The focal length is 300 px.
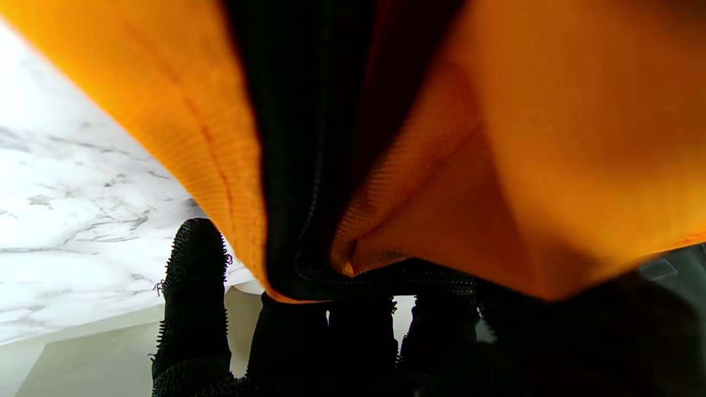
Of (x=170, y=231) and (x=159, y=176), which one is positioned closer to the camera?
(x=159, y=176)

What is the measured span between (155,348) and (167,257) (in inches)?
14.11

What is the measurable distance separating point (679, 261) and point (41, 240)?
101.7 cm

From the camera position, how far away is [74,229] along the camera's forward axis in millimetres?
111

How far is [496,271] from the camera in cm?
6.3

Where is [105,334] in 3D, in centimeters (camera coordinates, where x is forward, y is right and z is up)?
(42.5, -34.5, -19.0)

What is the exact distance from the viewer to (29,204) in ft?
0.295

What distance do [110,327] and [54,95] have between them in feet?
1.619

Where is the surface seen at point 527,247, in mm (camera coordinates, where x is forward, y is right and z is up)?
(60, 36, -9)

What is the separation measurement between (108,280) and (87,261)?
0.147ft

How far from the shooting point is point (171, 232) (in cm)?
13.8

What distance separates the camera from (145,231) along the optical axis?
0.129 meters

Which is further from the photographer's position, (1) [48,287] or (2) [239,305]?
(2) [239,305]

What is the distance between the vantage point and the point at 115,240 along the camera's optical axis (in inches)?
5.09

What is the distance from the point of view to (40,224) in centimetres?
10.2

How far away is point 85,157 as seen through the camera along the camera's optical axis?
3.10 inches

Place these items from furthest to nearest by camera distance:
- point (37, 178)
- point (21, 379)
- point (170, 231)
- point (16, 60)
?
1. point (21, 379)
2. point (170, 231)
3. point (37, 178)
4. point (16, 60)

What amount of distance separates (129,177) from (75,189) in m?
0.015

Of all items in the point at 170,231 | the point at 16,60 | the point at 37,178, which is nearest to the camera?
the point at 16,60

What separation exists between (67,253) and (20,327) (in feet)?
0.538

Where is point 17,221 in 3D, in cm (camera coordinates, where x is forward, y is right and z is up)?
(9.6, -10.7, -0.6)

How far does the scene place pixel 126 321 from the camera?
42.2 cm

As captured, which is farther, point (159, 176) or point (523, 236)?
point (159, 176)
